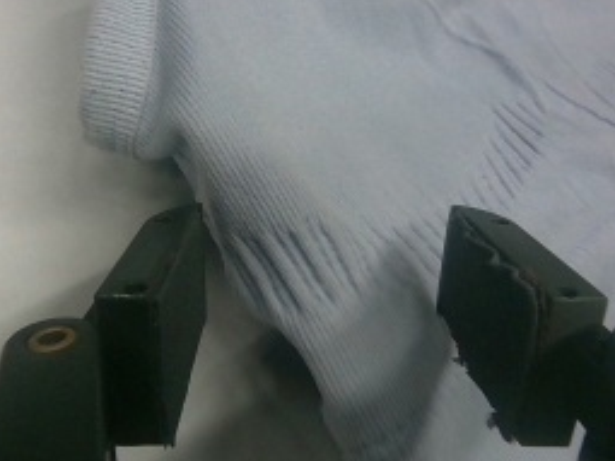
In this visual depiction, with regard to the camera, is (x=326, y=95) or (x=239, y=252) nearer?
(x=239, y=252)

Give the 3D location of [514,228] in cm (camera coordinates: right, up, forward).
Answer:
(3.7, 0.0, 9.6)

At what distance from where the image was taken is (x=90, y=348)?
6.6 cm

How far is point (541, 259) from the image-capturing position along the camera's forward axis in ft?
0.28

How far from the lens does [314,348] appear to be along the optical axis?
10.3 centimetres

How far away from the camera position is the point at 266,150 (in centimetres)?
11.5

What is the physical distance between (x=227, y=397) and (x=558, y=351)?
0.08m

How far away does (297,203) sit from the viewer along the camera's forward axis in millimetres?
115

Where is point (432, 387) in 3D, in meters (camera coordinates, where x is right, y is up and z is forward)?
(0.026, -0.033, 0.112)

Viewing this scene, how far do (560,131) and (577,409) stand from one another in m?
0.14

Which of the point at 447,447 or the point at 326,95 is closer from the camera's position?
the point at 447,447

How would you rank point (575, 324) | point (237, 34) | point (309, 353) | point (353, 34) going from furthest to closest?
1. point (353, 34)
2. point (237, 34)
3. point (309, 353)
4. point (575, 324)

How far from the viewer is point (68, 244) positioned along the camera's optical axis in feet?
0.44

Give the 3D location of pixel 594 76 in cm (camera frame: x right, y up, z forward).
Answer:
(11.0, 5.9, 20.7)

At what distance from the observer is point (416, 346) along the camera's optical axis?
0.379ft

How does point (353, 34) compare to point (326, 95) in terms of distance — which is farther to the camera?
point (353, 34)

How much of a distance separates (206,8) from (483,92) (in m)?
0.10

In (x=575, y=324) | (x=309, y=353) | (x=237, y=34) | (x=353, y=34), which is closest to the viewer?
(x=575, y=324)

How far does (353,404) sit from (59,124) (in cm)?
11.8

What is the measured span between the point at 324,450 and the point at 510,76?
0.14m

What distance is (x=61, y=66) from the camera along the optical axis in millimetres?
164

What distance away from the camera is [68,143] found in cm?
15.0
